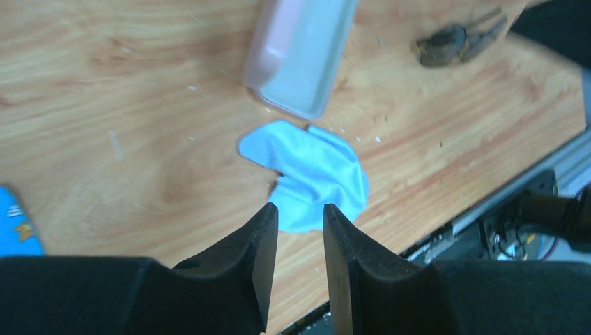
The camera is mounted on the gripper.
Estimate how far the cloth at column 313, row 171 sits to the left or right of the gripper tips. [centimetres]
1.1cm to the right
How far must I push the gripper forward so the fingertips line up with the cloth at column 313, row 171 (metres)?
0.106m
